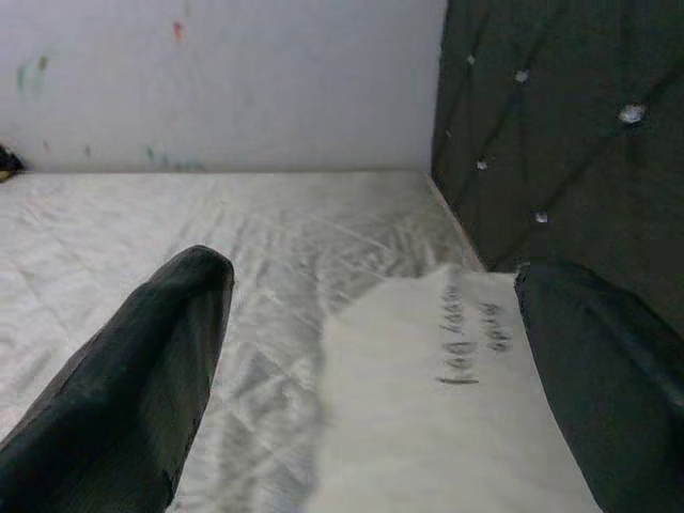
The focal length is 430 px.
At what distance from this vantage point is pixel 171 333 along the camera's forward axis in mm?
66

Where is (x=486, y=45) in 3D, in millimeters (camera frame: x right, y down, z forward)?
(271, -388, 810)

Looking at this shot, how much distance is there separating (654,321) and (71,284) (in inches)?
36.22

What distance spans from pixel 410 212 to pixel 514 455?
77.5 cm

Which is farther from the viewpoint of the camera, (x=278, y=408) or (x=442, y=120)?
(x=442, y=120)

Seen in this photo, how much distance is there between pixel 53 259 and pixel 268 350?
543 millimetres

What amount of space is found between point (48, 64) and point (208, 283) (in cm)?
145.0

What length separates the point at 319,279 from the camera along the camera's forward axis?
0.81 meters

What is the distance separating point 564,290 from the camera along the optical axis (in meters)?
0.08

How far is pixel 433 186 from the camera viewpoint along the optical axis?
1.18 metres

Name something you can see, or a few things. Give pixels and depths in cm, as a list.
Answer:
- pillow (449,406): 36.4 cm

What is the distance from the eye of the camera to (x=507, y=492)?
296 millimetres

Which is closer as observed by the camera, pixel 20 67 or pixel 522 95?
pixel 522 95

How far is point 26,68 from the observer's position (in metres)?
1.20

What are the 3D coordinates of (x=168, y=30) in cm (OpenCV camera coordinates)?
(-45.7, -58.6, 114.2)

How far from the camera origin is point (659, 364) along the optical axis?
0.204 feet

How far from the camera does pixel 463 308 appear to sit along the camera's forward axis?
474 millimetres
